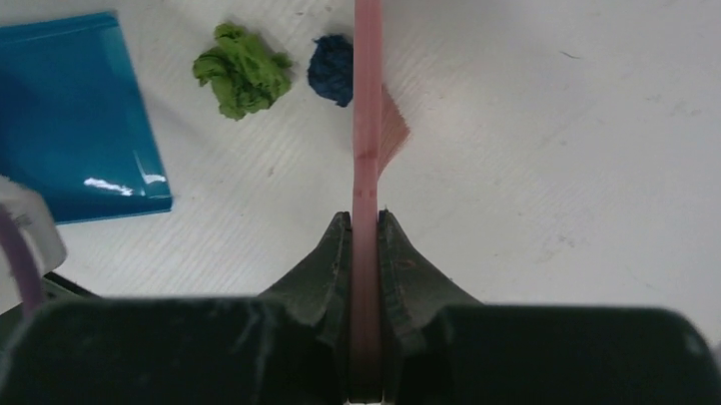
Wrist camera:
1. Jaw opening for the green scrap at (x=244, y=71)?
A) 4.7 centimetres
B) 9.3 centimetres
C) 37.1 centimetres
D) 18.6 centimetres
A)
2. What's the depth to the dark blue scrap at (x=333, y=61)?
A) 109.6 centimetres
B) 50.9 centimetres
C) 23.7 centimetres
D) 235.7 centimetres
C)
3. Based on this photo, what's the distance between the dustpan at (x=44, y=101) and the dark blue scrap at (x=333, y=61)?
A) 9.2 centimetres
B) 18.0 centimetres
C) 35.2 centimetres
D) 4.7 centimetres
B)
